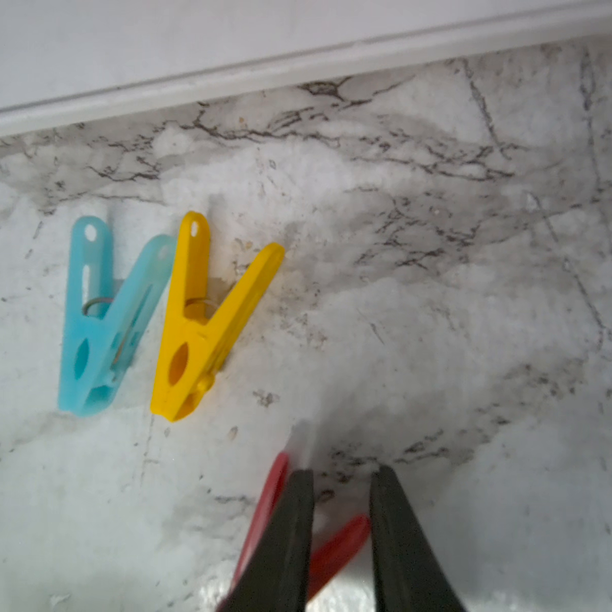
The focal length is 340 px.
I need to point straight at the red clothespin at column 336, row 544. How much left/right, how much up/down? left: 0.2 cm; down: 1.2 cm
